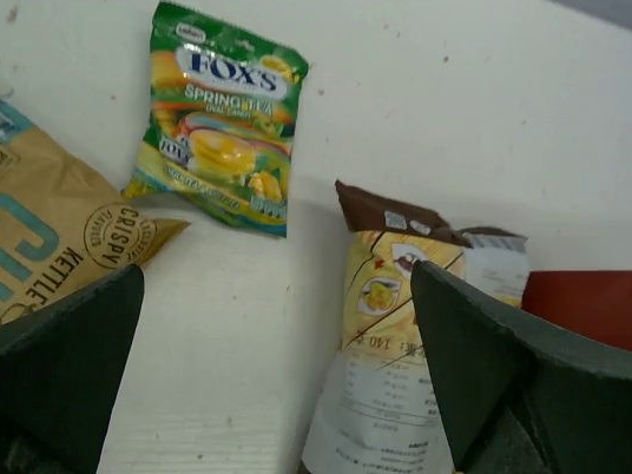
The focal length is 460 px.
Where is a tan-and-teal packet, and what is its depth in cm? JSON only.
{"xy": [1, 250], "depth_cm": 27.0}
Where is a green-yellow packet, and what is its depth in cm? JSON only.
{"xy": [218, 132], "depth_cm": 34.8}
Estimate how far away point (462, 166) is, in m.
0.468
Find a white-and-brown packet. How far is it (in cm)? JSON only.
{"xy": [390, 298], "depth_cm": 30.2}
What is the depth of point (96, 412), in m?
0.113
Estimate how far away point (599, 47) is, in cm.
60.5
